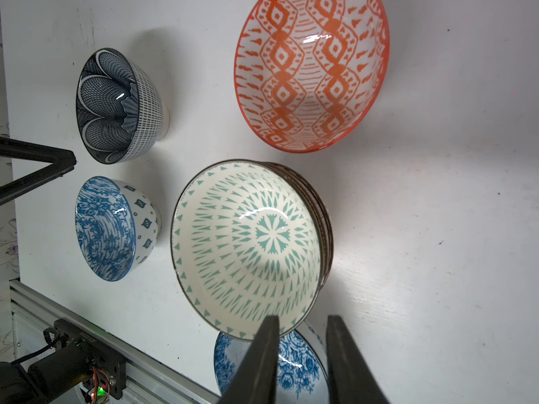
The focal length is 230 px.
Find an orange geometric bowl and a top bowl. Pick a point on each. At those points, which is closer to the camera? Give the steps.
Orange geometric bowl: at (313, 47), depth ~ 20.1 cm
Top bowl: at (121, 110), depth ~ 29.2 cm
Comparison: 20.1 < 29.2
Answer: orange geometric bowl
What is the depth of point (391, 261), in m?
0.204
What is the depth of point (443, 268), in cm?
18.9
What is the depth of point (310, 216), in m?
0.140
